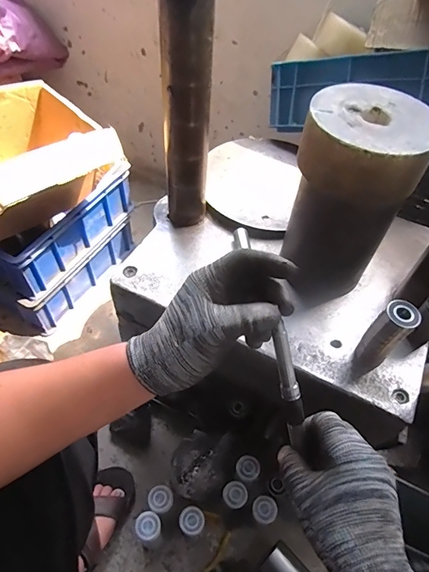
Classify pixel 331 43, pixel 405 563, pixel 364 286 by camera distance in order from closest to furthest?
1. pixel 405 563
2. pixel 364 286
3. pixel 331 43

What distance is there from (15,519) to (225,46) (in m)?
1.092

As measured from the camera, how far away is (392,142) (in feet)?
1.325

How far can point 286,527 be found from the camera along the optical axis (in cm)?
76.9

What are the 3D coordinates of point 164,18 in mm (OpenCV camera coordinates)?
(-56, -300, 441)

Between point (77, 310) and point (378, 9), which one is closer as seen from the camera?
point (378, 9)

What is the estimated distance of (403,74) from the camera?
2.109 ft

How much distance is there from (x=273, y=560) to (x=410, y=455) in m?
0.327

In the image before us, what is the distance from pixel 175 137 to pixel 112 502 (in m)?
0.679

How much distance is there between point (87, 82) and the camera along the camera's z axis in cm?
127.3

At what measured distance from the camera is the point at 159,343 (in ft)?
1.082

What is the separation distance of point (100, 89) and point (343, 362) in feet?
3.918

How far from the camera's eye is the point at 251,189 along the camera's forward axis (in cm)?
72.1

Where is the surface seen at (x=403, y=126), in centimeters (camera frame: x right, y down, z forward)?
(20.6, -17.4, 42.5)

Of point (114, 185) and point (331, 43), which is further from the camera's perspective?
point (114, 185)

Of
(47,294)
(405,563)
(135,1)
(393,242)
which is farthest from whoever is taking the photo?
(135,1)

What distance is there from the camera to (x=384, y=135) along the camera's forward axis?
1.356 feet

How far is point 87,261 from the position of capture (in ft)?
3.359

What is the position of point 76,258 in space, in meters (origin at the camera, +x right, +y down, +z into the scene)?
(-0.344, -0.068, 0.979)

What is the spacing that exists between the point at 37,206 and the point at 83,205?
0.365 ft

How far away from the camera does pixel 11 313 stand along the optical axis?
3.392 ft

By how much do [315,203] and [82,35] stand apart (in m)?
1.068

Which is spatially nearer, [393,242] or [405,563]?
[405,563]
